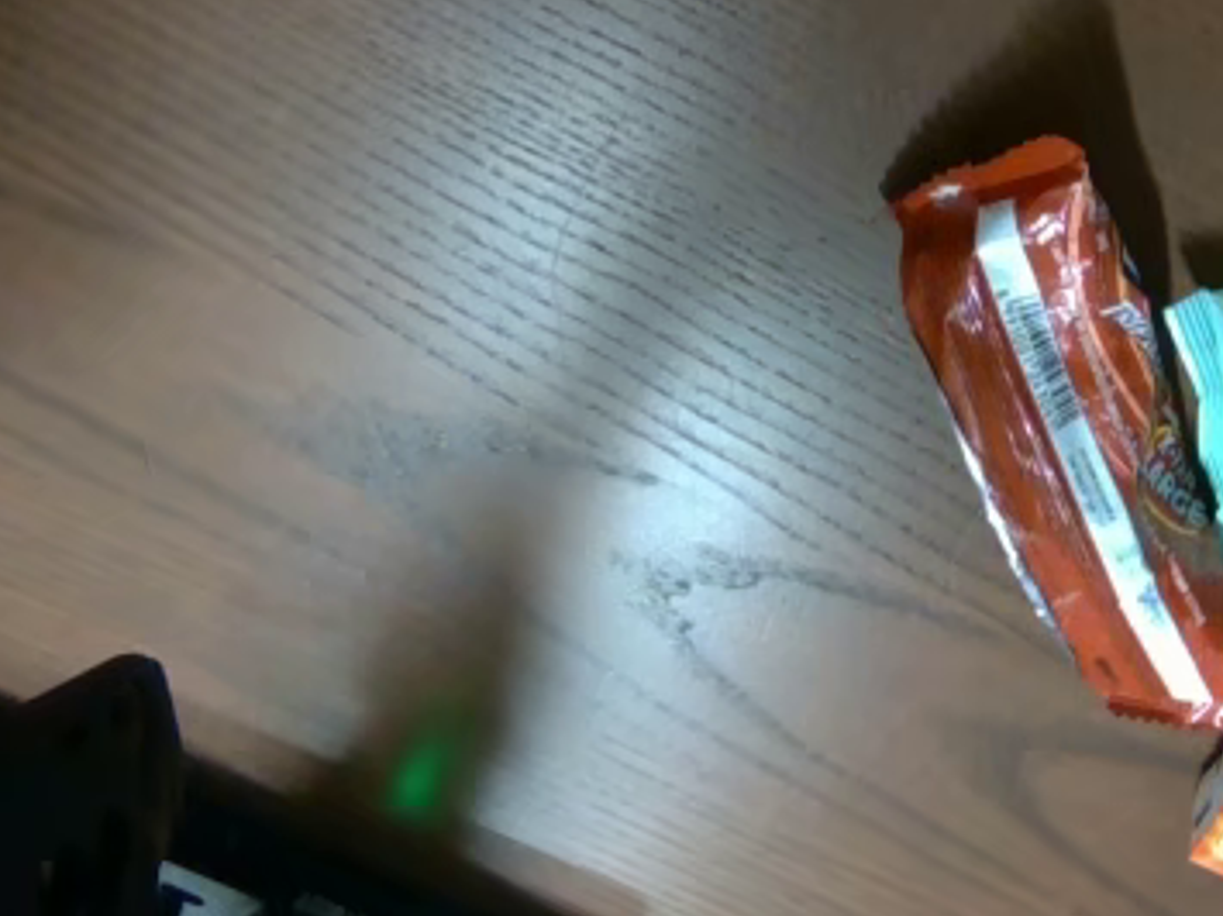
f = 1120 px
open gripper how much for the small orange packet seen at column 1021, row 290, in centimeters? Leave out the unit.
5.0

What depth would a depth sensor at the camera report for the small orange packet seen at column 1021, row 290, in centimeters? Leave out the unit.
23.2

